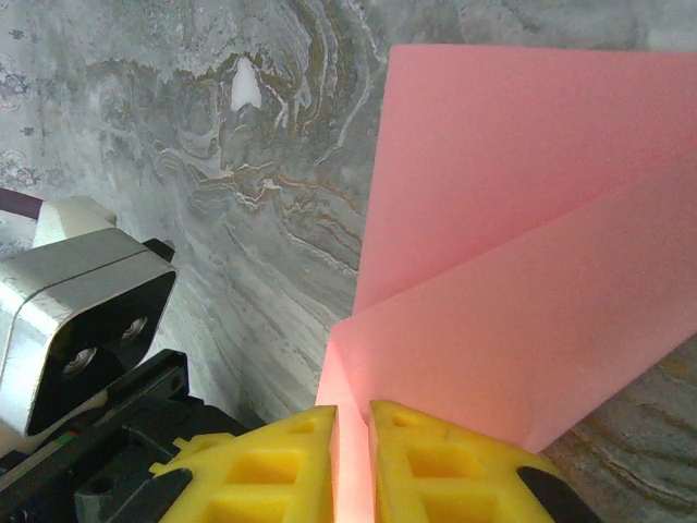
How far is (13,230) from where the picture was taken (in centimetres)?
55.8

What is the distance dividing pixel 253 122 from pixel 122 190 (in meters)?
0.179

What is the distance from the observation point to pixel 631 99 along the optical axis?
0.063 meters

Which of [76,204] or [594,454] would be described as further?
[76,204]

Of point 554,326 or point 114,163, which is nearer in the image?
point 554,326

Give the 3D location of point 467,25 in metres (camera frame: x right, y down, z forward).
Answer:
(0.023, -0.047, 0.083)

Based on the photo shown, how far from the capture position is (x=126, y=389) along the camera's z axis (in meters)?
0.158

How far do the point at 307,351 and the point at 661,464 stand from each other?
0.313 feet

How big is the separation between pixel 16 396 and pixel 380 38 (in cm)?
11.8

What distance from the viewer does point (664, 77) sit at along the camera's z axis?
6.0 centimetres

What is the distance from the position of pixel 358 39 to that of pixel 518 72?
1.83 inches

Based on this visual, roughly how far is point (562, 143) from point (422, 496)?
2.32 inches

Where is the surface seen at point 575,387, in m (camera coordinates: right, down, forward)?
(0.038, 0.021, 0.072)

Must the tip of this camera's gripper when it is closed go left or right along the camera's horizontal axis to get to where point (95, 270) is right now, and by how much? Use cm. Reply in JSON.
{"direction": "left", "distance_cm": 6.4}

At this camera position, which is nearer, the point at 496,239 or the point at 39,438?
the point at 496,239

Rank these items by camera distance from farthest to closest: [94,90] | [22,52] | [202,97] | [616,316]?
[22,52] → [94,90] → [202,97] → [616,316]

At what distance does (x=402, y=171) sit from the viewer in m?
0.098

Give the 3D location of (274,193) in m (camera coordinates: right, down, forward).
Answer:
(-0.025, -0.023, 0.142)

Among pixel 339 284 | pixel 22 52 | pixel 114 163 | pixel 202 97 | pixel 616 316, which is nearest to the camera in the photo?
pixel 616 316

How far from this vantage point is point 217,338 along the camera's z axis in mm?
192

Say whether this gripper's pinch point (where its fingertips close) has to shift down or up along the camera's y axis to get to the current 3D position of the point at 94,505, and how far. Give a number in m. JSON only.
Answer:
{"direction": "down", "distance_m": 0.030}

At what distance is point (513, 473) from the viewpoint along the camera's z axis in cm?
6.2

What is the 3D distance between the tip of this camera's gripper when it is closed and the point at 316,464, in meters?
0.029

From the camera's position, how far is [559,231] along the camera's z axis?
7.1 cm

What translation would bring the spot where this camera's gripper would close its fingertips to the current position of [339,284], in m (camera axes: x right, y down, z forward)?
(-0.004, -0.029, 0.029)

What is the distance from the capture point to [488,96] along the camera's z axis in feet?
0.261

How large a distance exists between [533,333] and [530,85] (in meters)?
0.044
